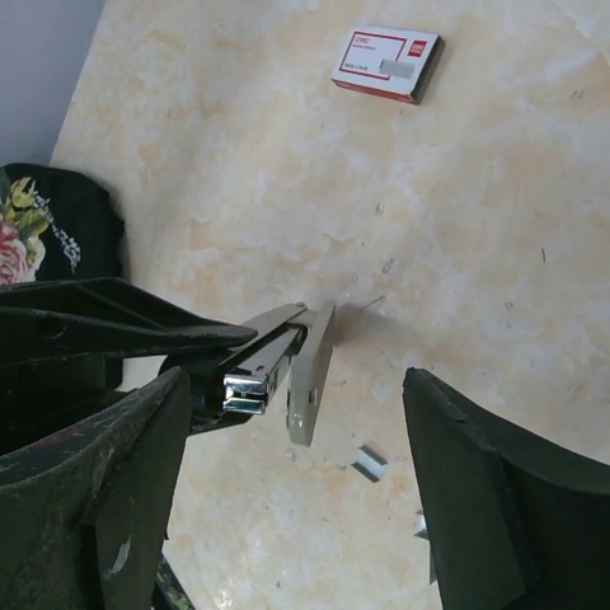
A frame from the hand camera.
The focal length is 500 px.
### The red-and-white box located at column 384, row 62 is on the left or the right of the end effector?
Right

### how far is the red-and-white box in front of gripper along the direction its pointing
23.6 cm

